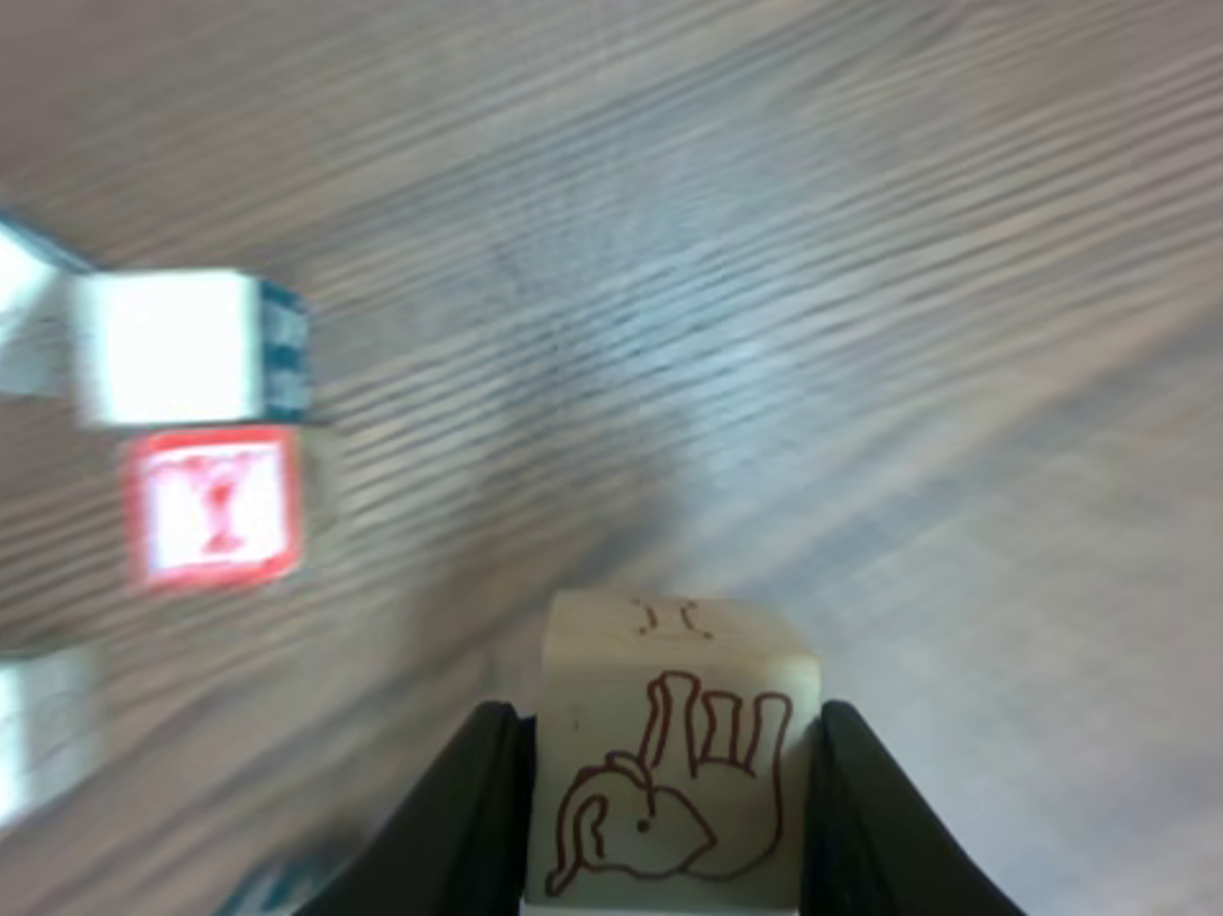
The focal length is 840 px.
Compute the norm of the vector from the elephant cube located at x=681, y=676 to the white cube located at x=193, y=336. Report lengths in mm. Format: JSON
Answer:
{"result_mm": 148}
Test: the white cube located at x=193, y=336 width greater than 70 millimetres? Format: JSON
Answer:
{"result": false}
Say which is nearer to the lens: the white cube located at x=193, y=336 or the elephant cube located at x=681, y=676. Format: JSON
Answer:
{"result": "elephant cube"}
